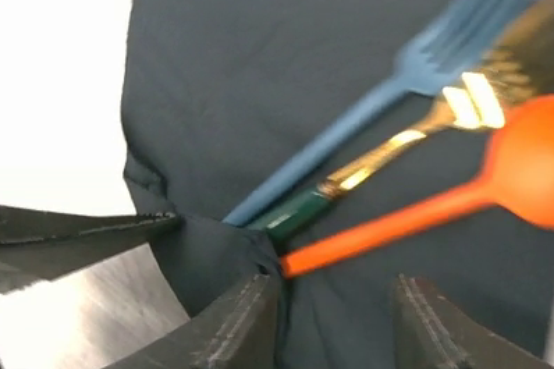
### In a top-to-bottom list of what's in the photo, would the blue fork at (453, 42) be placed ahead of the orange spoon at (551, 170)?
yes

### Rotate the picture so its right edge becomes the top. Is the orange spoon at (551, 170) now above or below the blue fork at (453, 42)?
above

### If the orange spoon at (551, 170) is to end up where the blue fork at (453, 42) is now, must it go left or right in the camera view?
left

